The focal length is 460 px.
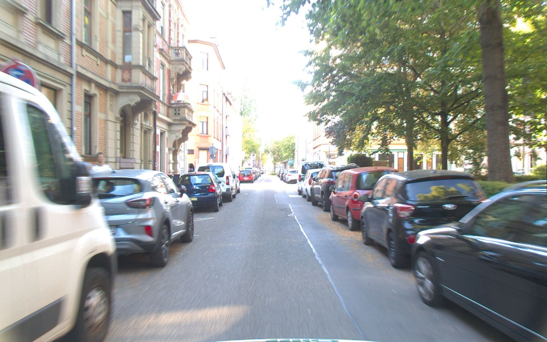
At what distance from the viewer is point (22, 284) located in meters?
2.85

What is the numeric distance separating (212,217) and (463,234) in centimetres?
1130

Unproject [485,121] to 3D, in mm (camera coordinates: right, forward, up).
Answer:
(6986, 15472, 1489)

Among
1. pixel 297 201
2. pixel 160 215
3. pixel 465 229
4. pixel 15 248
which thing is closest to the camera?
pixel 15 248

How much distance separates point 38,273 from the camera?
3.02m

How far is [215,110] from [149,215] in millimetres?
46867

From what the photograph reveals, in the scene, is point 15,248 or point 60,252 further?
point 60,252

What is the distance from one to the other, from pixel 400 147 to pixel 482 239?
4417 cm

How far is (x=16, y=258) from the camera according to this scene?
2.79 metres

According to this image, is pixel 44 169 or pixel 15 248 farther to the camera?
pixel 44 169

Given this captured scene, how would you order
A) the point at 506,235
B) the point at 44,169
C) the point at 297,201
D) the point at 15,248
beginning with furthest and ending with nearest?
1. the point at 297,201
2. the point at 506,235
3. the point at 44,169
4. the point at 15,248

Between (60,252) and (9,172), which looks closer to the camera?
(9,172)

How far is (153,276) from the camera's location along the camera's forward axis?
6.82 metres

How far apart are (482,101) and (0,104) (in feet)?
50.6

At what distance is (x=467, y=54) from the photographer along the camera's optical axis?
15819 mm

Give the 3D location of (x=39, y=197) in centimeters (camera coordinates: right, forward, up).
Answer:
(-158, 305, -19)

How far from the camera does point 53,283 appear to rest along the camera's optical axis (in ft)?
10.7

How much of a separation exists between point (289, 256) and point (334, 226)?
471cm

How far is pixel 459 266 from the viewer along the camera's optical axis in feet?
15.1

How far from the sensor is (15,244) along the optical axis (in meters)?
2.79

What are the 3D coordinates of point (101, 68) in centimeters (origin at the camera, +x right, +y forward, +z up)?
(-657, 1715, 355)

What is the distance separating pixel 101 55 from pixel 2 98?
1511 centimetres

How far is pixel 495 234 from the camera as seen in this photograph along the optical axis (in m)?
4.10
